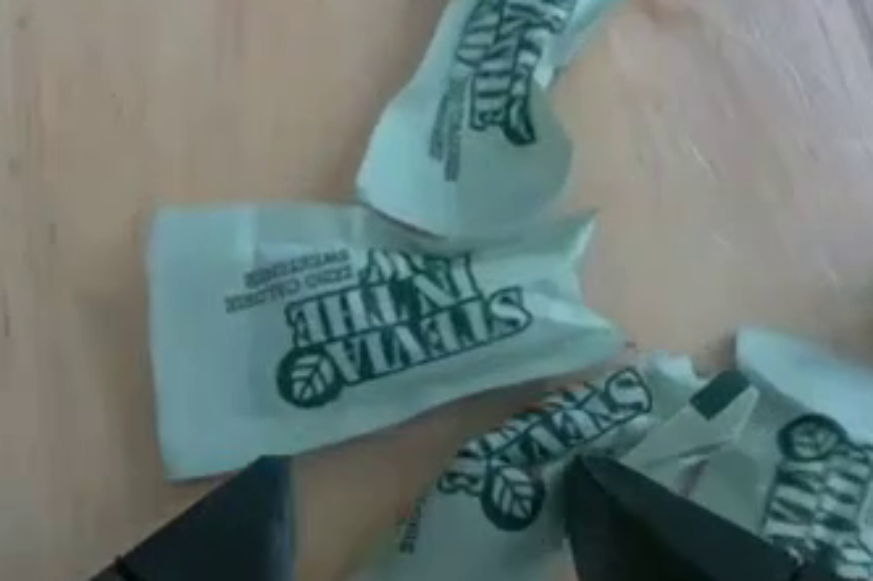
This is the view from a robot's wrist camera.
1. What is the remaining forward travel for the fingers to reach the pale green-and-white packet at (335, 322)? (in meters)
0.009 m
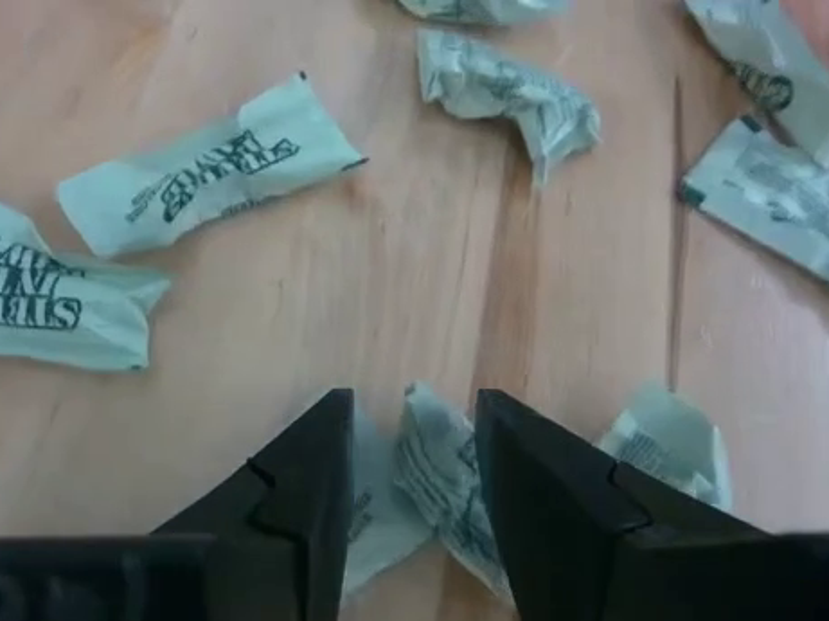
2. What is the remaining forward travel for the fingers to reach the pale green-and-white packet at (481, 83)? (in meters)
0.048 m
